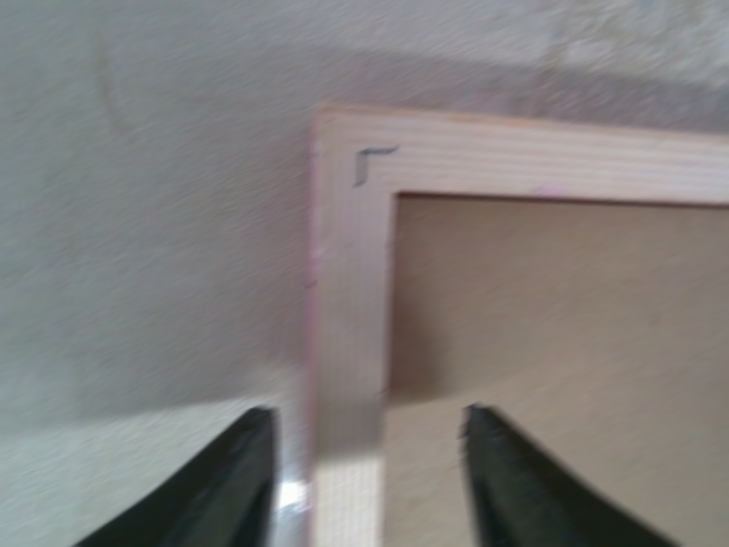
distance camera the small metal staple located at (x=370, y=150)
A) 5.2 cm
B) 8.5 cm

B) 8.5 cm

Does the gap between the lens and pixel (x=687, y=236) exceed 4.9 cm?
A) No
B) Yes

B) Yes

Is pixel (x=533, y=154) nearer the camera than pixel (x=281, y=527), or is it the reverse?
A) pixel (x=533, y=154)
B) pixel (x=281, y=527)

A) pixel (x=533, y=154)

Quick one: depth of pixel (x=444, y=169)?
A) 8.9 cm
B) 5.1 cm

A) 8.9 cm

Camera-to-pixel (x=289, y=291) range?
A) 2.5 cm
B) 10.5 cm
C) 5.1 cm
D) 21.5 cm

B) 10.5 cm

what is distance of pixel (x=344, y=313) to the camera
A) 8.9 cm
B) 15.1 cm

A) 8.9 cm

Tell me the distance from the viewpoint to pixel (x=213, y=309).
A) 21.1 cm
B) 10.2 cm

B) 10.2 cm

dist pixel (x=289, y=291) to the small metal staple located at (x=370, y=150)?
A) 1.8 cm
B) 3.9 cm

B) 3.9 cm

